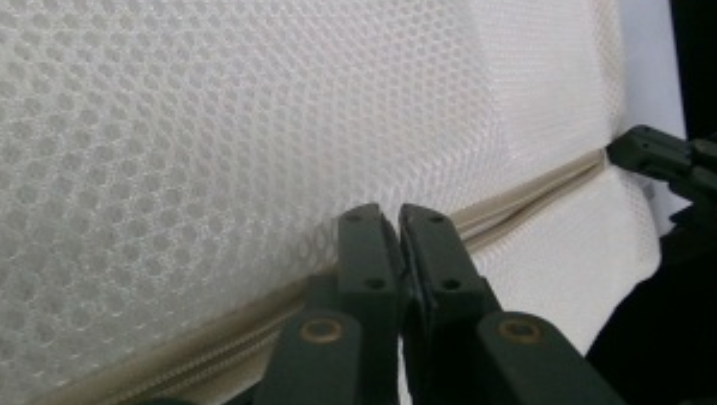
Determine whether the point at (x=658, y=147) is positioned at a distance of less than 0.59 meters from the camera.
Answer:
Yes.
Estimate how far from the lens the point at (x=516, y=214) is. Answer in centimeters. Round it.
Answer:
Roughly 22 centimeters.
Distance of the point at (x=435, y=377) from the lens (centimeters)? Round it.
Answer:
Roughly 8 centimeters.
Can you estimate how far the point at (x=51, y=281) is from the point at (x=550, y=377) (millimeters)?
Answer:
Roughly 79 millimeters.
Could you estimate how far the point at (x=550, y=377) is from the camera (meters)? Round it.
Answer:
Roughly 0.06 meters.
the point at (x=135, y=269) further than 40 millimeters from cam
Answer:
Yes.
